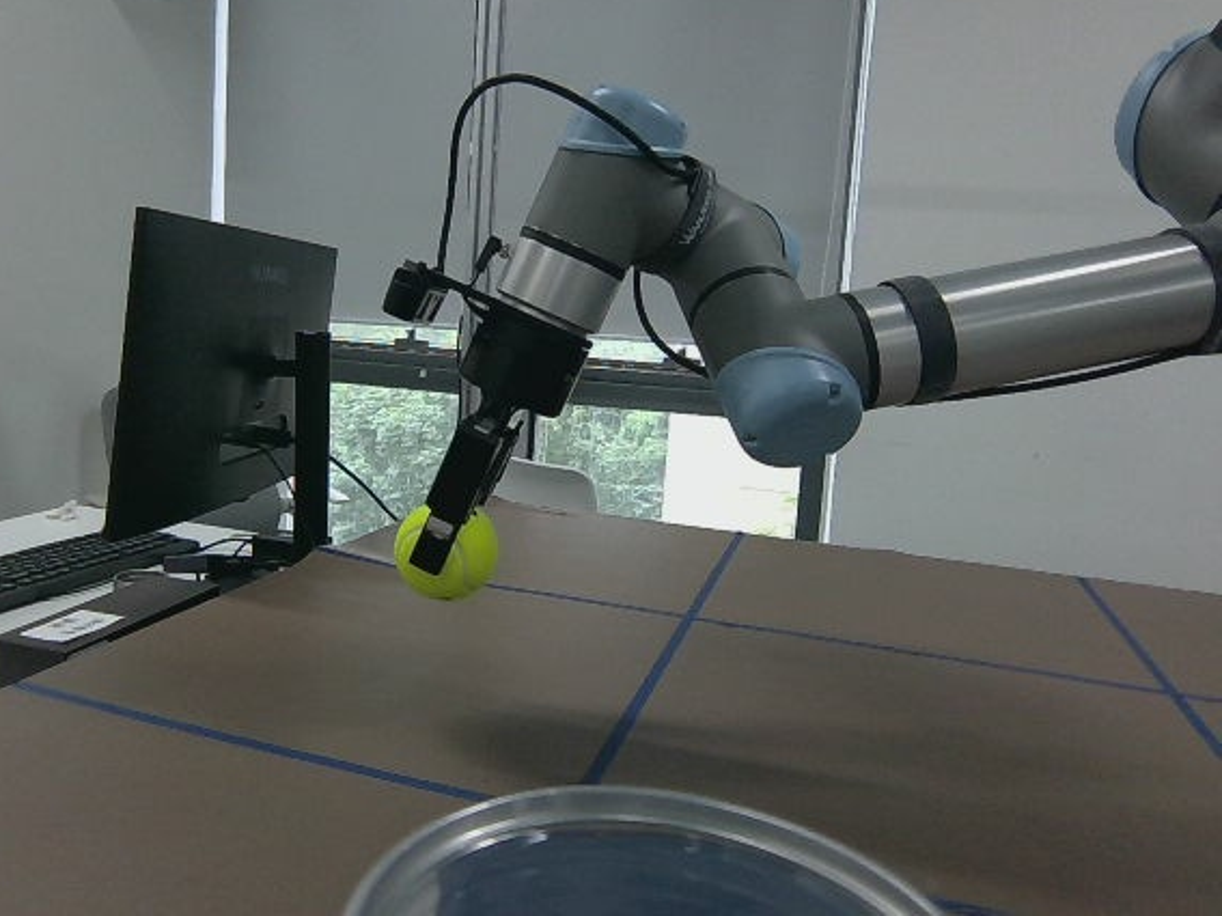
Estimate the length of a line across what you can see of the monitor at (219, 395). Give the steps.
Physical size ≈ 31.3 cm
Edges: (215, 509), (226, 225)
Size in pixels = √((226 - 215)² + (509 - 225)²) = 284 px
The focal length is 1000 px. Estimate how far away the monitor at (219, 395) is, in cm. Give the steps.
Depth = focal length × physical size / size in pixels = 1000 × 31.3 / 284 = 110.2 cm
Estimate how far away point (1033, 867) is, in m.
0.539
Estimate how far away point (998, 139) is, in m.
2.227
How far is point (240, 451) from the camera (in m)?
1.157
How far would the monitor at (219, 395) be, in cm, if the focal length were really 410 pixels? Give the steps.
Depth = focal length × physical size / size in pixels = 410 × 31.3 / 284 = 45.2 cm
